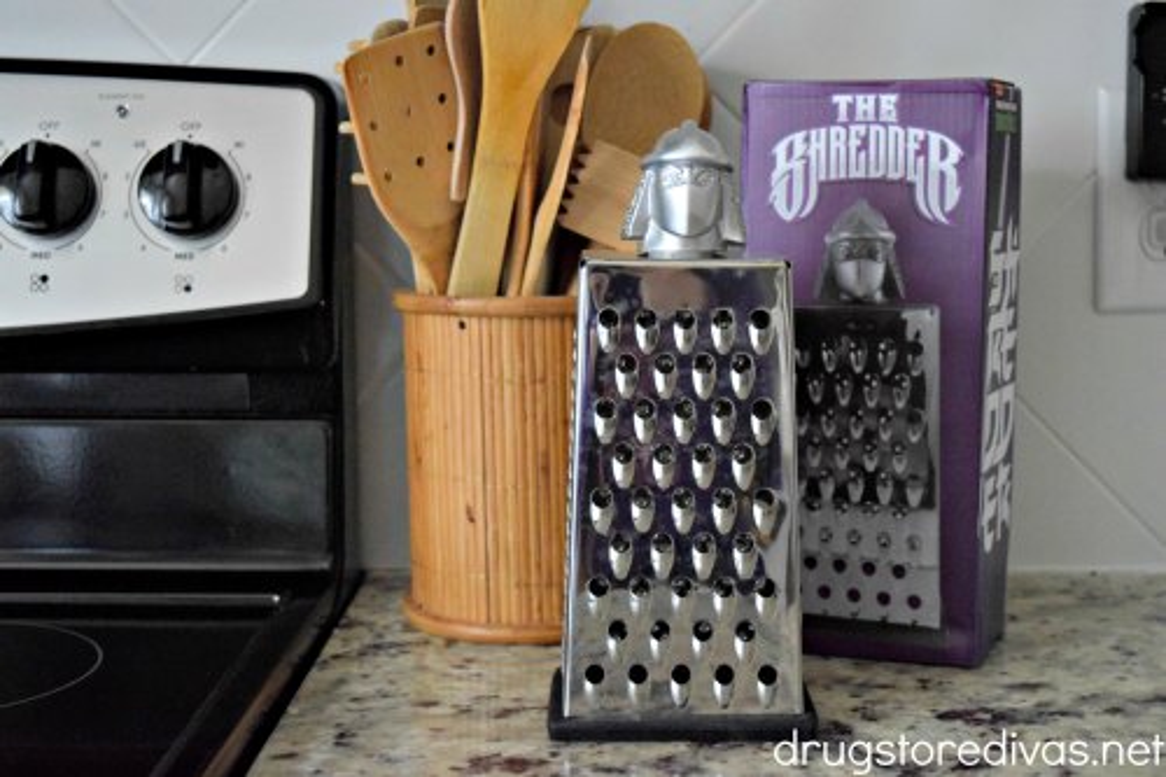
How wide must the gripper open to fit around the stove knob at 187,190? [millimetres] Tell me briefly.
That'd be about 49 millimetres.

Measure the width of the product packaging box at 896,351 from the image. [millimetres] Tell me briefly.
Around 97 millimetres, I'd say.

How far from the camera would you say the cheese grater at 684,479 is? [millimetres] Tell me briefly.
Maybe 877 millimetres.

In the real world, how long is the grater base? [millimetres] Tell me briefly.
112 millimetres end to end.

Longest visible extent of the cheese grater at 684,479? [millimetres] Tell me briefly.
Approximately 255 millimetres.

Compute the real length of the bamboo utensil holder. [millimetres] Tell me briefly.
close to 162 millimetres

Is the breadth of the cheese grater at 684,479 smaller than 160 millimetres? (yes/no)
yes

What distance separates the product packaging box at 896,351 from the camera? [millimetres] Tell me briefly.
It's 941 millimetres away.

